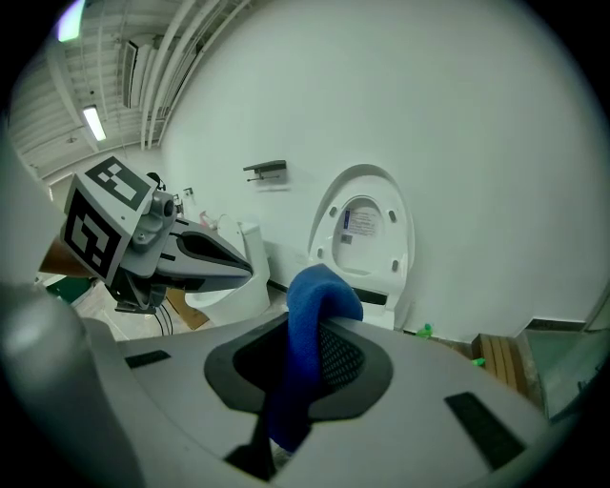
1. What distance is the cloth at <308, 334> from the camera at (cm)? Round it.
8 centimetres
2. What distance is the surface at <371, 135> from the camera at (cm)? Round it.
50 centimetres
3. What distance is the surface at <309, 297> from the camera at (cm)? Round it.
9 centimetres
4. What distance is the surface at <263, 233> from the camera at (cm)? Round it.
117 centimetres
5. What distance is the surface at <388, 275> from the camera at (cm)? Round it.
49 centimetres
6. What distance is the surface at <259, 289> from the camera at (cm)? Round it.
104 centimetres
